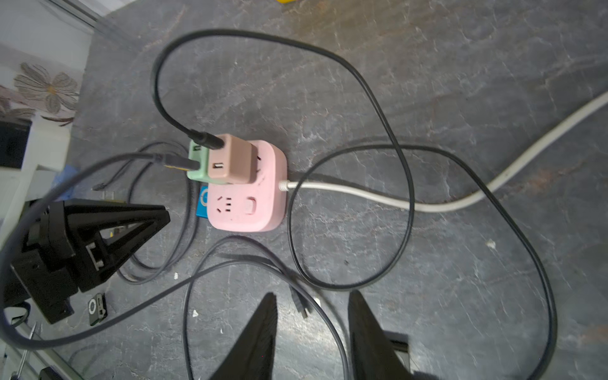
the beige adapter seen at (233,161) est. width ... 1.8 inches
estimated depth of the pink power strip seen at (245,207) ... 9.0 inches
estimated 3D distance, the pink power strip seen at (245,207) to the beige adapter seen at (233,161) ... 2.0 inches
